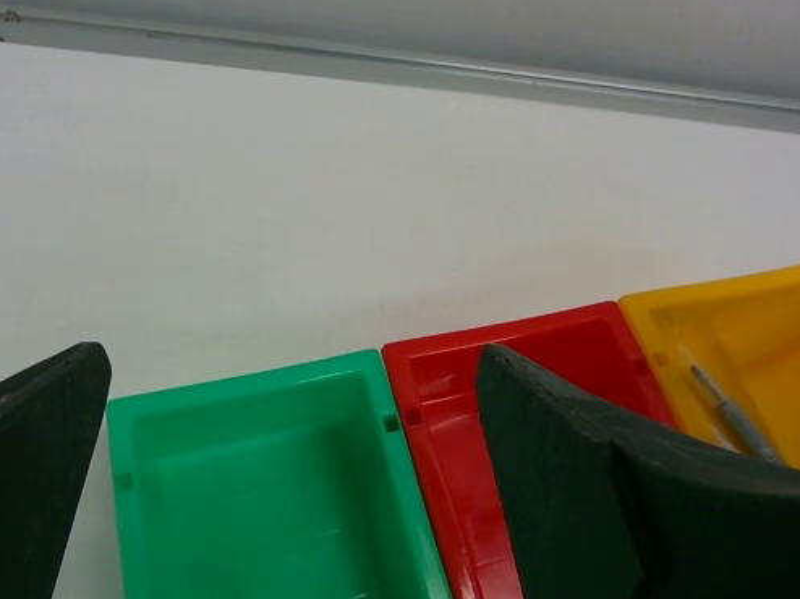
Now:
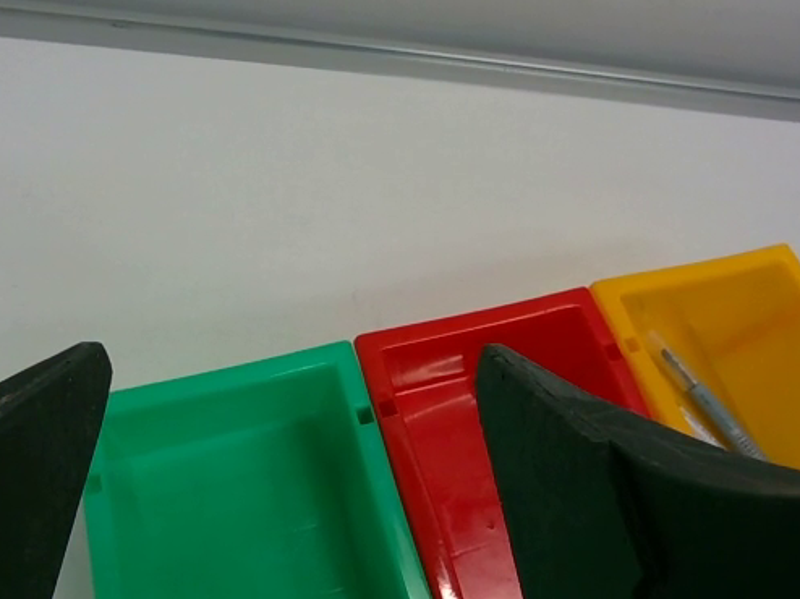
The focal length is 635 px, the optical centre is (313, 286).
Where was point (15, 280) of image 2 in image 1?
[50, 283]
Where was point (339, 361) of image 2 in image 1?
[366, 369]
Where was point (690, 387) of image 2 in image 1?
[720, 404]
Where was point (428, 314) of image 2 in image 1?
[454, 325]
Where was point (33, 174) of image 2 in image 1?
[69, 179]
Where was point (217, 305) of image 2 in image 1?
[246, 311]
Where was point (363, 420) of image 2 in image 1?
[389, 427]
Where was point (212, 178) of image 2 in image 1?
[243, 187]
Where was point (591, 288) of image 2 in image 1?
[620, 302]
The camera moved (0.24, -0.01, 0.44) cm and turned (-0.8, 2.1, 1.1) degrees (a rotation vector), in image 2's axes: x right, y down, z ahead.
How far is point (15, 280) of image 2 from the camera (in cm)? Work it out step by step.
Match in image 1: (50, 283)
Lens distortion: small
Corrected for the turn = (50, 283) rotated by (0.8, -2.1, -1.1) degrees = (22, 279)
Shift in x = 22 - 15 = 7 px, too small to triangulate
Depth by eye: about 35.9 cm
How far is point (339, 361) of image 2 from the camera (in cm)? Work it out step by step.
Match in image 1: (366, 369)
Lens distortion: small
Corrected for the turn = (366, 369) rotated by (0.8, -2.1, -1.1) degrees = (344, 359)
Shift in x = 344 - 339 = 5 px, too small to triangulate
Depth by eye: about 26.7 cm
